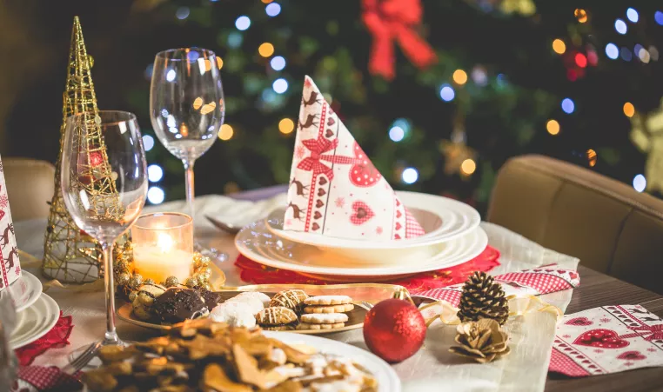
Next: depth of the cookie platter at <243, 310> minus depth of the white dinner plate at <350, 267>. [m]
-0.169 metres.
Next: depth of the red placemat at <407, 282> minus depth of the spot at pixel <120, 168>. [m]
0.213 metres.
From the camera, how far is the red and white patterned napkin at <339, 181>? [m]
1.211 metres.
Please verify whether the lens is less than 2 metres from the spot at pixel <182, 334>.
Yes.
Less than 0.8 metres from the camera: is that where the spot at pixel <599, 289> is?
No.
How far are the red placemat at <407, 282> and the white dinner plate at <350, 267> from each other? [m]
0.064 metres.
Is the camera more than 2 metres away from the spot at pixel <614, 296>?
No.
